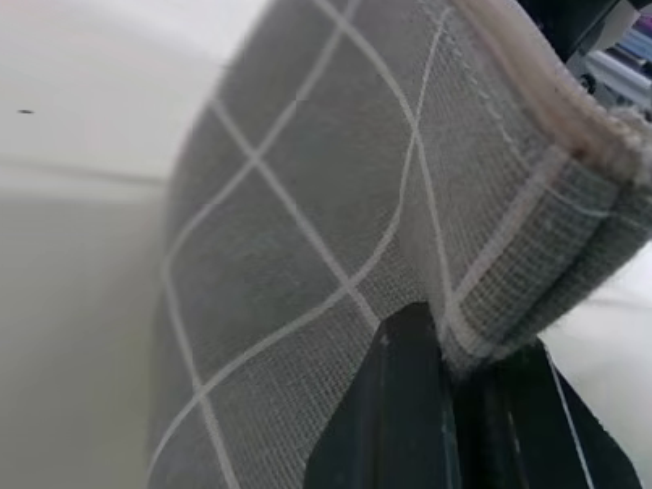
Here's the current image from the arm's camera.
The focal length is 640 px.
Q: Distance from camera to the grey checked fabric located at (321, 233): does it exceed 2.1 inches?
A: Yep
Q: How far away does the spot at pixel (361, 316) sit from the point where this was shot? Tell me briefly.
A: 4.2 inches, roughly.
